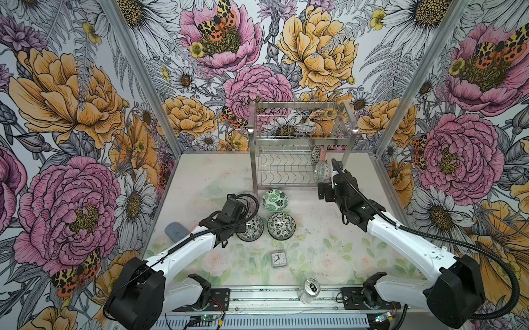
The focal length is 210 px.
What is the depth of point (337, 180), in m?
0.623
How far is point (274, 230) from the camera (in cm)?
89.1
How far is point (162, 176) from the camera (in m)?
1.084
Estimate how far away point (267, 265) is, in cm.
83.0
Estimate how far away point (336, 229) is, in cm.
93.4
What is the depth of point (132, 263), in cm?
43.3
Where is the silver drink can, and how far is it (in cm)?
(312, 286), 65.8 cm
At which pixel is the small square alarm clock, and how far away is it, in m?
(278, 257), 0.832 m
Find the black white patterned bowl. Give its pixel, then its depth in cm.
(281, 226), 90.5 cm
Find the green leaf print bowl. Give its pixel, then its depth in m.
(273, 200), 1.006 m
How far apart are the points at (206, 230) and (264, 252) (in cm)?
36.1
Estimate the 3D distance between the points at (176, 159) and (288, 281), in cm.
91.3
